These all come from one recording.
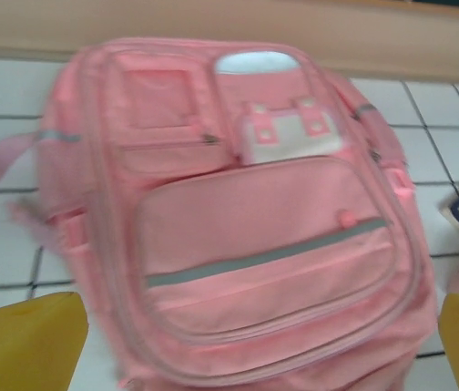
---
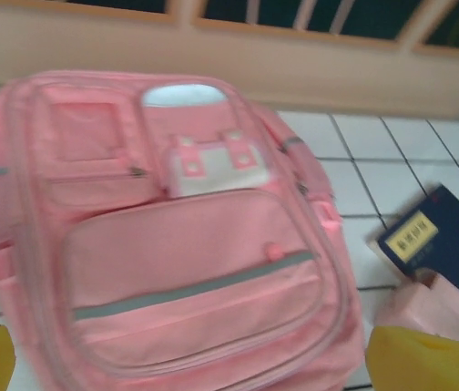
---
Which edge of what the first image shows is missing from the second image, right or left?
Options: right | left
left
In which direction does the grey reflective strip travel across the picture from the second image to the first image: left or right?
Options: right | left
right
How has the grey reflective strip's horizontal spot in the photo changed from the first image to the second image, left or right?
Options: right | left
left
